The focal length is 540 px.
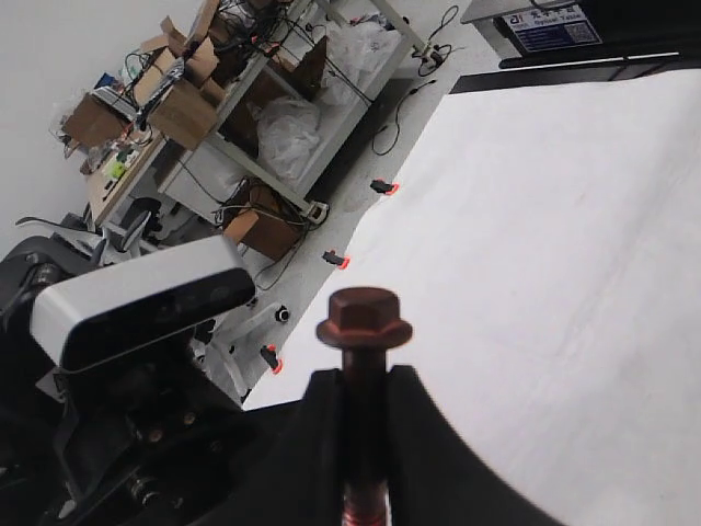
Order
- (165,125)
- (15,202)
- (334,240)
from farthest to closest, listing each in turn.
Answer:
(15,202) → (334,240) → (165,125)

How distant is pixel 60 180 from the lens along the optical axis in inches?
130.87

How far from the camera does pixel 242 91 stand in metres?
2.175

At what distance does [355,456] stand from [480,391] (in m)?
0.382

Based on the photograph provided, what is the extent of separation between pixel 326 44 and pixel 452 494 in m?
2.727

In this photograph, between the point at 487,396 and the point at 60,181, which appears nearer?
the point at 487,396

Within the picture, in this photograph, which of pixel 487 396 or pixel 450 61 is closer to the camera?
pixel 487 396

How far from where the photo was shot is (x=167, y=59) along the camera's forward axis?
2.515m

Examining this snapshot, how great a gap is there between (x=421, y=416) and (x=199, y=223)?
3.522 meters

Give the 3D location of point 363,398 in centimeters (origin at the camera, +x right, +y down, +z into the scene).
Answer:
(0.1, 3.2, 10.7)

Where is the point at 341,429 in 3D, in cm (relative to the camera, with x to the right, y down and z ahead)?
(-0.3, 3.6, 10.1)

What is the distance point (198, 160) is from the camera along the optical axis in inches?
107.10

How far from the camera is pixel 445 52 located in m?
2.463

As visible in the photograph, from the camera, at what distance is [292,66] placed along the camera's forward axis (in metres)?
2.746

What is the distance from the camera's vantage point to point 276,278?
2536 mm

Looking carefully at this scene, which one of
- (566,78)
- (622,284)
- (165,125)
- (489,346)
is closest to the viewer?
(622,284)

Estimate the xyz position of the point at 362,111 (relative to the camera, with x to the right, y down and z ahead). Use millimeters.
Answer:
(29, -587, 2470)

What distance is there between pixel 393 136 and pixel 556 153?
189.9 centimetres

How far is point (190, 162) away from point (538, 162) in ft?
7.900

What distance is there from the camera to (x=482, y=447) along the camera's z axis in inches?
17.16

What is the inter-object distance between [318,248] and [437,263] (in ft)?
5.947

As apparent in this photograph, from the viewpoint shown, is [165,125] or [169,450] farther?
[165,125]

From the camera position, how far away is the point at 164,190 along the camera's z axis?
108.23 inches
